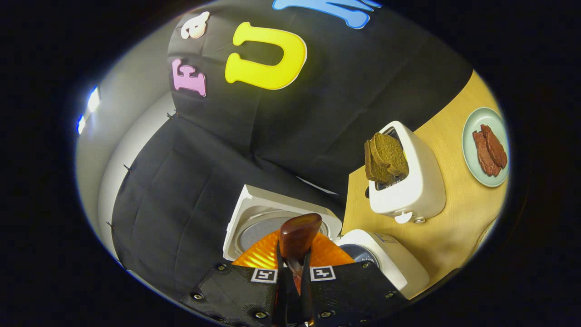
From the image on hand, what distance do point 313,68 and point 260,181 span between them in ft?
2.601

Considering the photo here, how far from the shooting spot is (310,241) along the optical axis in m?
0.089

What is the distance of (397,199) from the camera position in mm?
208

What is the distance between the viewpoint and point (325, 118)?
57.6 cm

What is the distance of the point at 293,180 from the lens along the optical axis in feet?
3.394

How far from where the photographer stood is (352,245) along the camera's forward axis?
236mm

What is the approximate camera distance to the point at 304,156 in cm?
80.8

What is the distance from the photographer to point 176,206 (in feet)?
2.381

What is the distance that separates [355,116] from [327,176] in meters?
0.475

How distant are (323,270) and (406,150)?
279 mm

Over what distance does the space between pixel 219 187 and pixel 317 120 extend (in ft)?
2.444

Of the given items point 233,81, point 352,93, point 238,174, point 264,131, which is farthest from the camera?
point 238,174

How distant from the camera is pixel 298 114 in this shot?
605 mm

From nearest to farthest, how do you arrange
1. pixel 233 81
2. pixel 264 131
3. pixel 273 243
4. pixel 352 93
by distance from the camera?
pixel 273 243, pixel 352 93, pixel 233 81, pixel 264 131

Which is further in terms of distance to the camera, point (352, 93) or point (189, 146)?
point (189, 146)

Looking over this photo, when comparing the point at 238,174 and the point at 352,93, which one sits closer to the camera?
the point at 352,93

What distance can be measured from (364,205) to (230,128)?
857 millimetres

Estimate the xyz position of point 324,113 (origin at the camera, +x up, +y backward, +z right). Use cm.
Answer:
(25.1, -55.5, 13.8)

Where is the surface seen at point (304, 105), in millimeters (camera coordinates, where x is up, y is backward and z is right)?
(290, -559, 57)

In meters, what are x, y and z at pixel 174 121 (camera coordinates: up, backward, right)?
(0.453, -0.927, -1.032)

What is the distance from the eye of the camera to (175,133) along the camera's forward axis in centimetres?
89.5

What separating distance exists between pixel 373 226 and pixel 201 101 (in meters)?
1.132

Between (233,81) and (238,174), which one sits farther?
(238,174)
